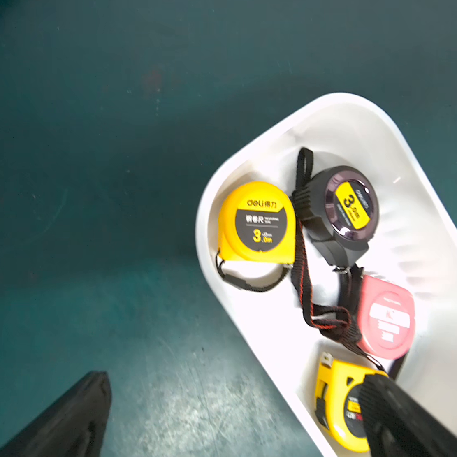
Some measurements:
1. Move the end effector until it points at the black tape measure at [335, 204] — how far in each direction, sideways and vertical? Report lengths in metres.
right by 0.070 metres, then up by 0.017 metres
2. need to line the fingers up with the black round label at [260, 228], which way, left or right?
right
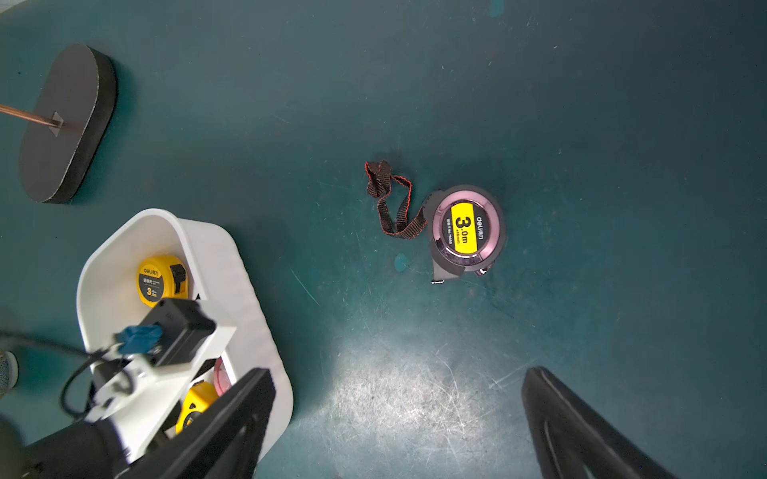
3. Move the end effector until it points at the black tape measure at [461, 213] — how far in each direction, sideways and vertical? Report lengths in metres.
right by 0.052 metres, then up by 0.012 metres
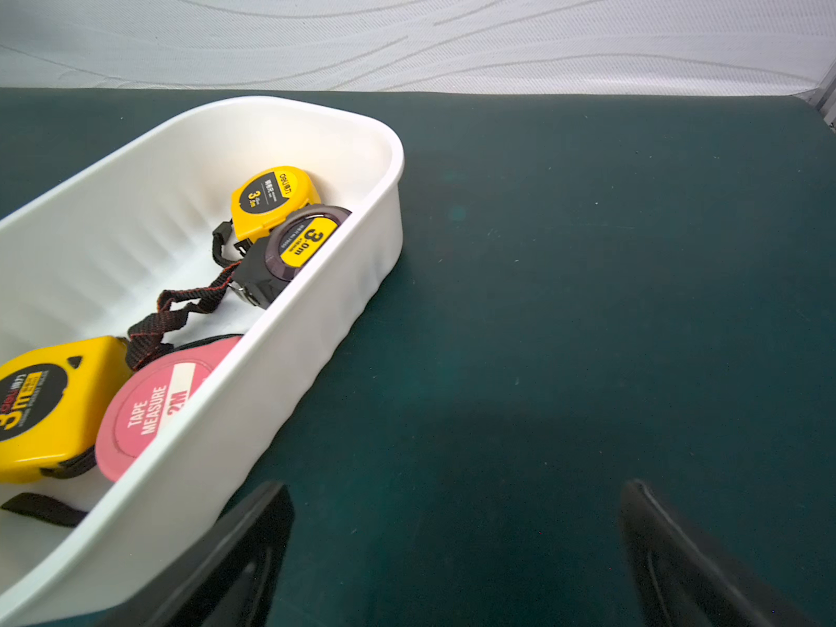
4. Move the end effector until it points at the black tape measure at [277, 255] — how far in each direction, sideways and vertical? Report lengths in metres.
left by 0.095 metres, then up by 0.024 metres
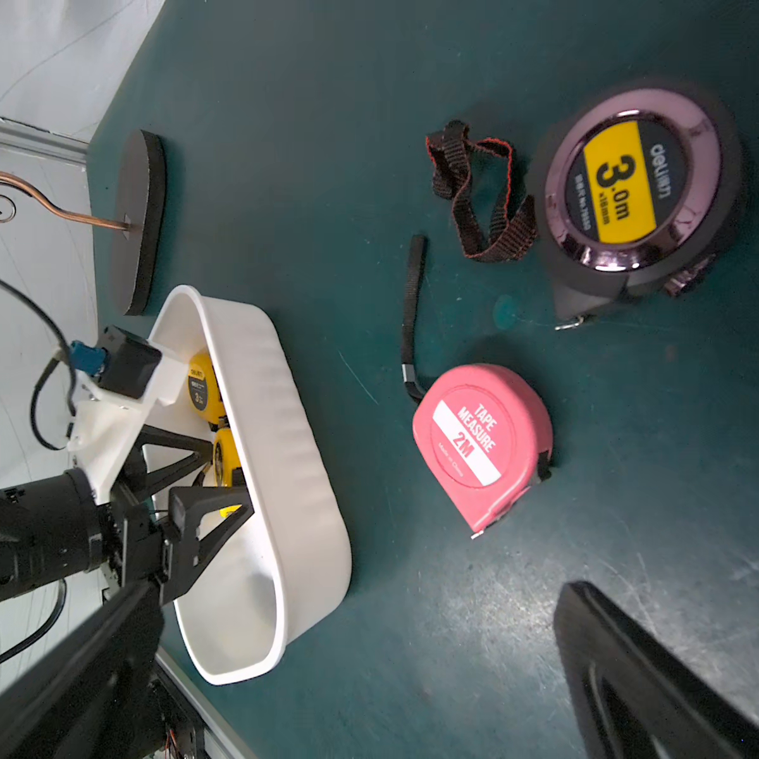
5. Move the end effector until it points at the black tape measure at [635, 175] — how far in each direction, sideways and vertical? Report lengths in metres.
right by 0.089 metres, then up by 0.080 metres
